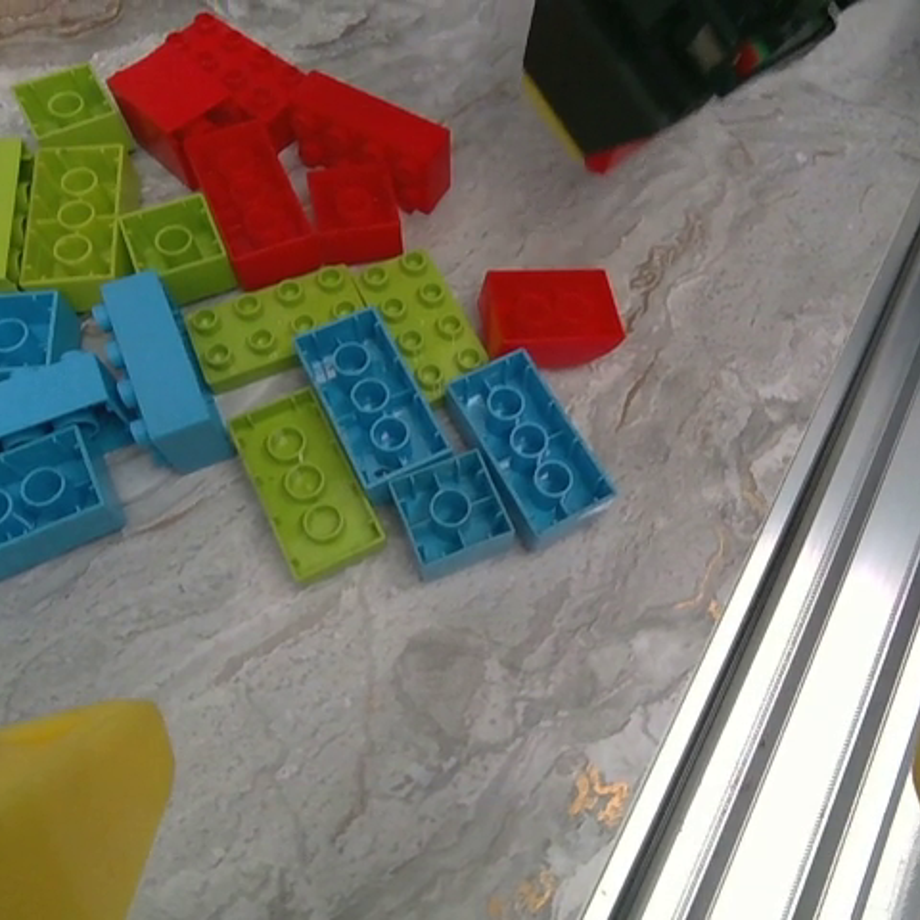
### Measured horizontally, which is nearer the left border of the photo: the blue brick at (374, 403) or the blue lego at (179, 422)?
the blue lego

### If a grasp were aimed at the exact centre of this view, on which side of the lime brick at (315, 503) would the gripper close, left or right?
right

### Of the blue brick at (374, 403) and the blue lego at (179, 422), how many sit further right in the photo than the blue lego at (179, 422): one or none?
one

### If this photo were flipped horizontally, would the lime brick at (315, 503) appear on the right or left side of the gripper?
right

